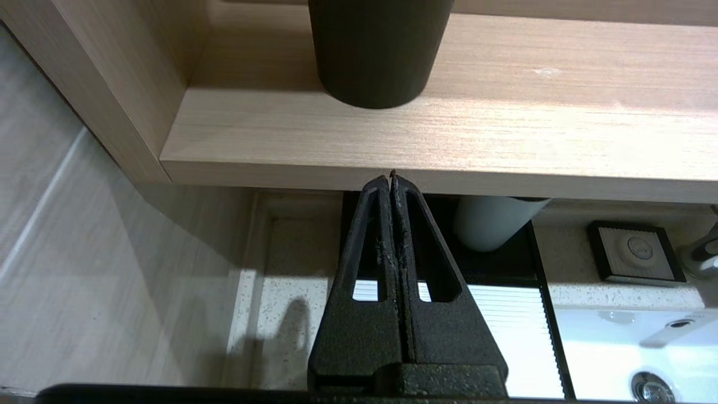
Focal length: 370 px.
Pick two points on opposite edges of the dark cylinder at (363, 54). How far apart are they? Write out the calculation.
True size ~ 6.0 cm
Edge pixels: (315, 54), (436, 54)
Size in pixels = 436 - 315 = 121 px
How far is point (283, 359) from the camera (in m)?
0.40
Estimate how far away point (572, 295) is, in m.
0.45
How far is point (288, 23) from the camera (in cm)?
24.4
